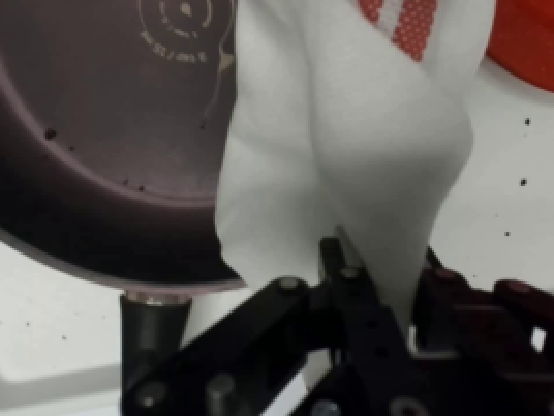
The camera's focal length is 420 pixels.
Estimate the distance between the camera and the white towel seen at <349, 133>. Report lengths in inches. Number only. 5.2
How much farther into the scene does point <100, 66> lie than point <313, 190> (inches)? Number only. 4.3
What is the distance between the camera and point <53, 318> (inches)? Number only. 12.6
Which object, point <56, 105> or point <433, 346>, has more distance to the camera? point <56, 105>
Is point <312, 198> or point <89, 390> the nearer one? point <312, 198>
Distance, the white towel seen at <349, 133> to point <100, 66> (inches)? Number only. 7.8
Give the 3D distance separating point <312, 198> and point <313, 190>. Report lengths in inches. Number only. 0.1
